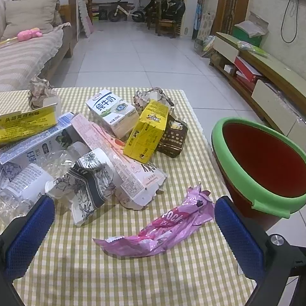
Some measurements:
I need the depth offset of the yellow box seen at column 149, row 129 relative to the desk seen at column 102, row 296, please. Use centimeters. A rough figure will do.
7
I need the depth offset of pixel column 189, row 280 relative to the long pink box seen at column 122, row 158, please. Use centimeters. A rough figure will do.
-6
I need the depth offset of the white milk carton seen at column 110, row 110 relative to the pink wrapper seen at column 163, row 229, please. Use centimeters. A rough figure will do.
10
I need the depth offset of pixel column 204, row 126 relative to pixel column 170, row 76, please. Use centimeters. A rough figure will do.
-46
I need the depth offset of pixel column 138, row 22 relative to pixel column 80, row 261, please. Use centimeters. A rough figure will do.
341
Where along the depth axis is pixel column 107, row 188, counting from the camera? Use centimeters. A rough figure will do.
20
